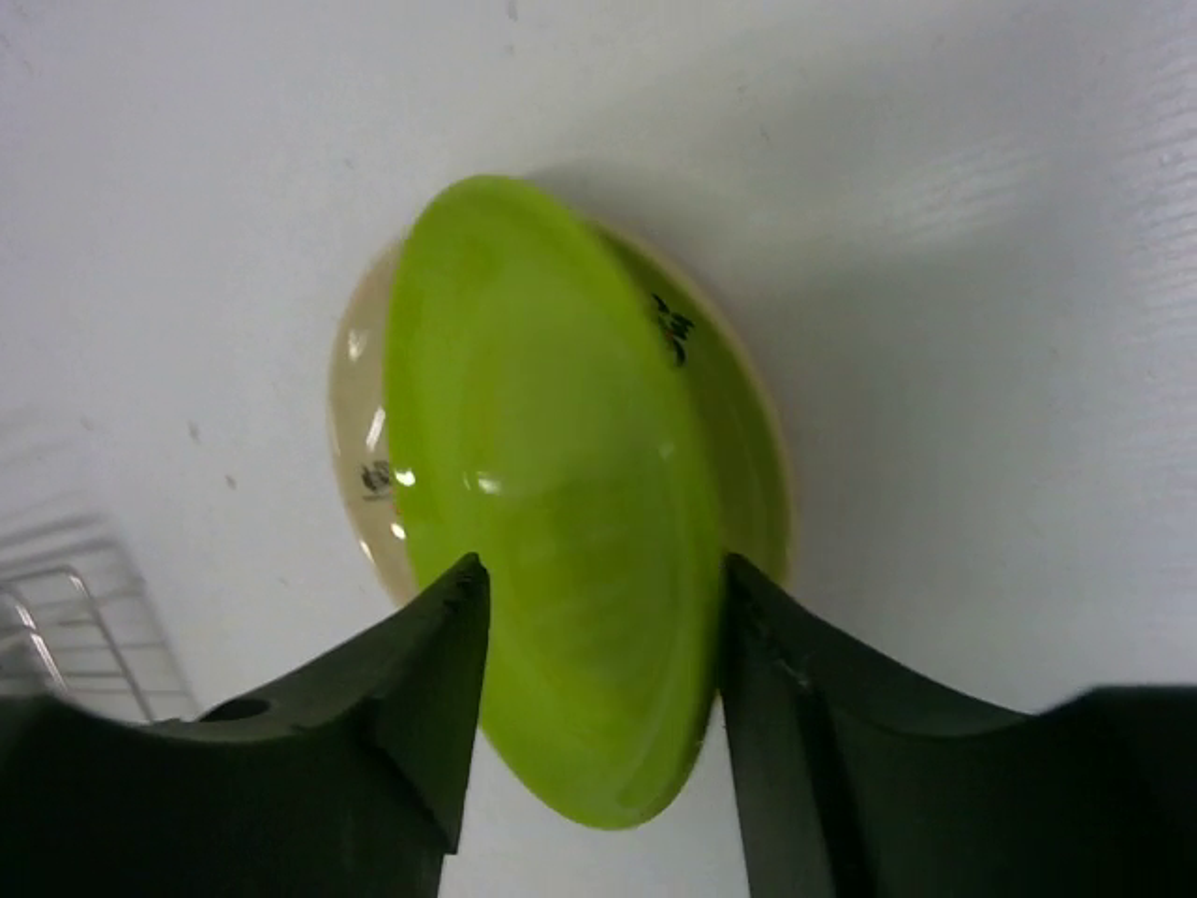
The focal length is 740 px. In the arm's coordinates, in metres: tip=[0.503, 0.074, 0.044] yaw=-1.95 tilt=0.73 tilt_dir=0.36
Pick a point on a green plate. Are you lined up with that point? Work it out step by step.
Green plate: pixel (550, 457)
Where the gripper would land if it went straight down: (641, 535)
Offset right in the image ≈ -0.029 m
Offset up in the image ≈ 0.011 m
Image right, in the arm's axes = (cos(yaw), sin(yaw)) = (cos(-1.95), sin(-1.95)) = (-0.370, -0.929)
Image up, in the arm's axes = (-sin(yaw), cos(yaw)) = (0.929, -0.370)
Move = offset right × image right + offset up × image up = -0.029 × (-0.370, -0.929) + 0.011 × (0.929, -0.370) = (0.021, 0.023) m
Goal = tip + move = (0.503, 0.074) + (0.021, 0.023) = (0.524, 0.097) m
Distance to move = √(0.021² + 0.023²) = 0.031 m
Lined up (within 0.02 m)? 0.031 ≥ 0.02, so no
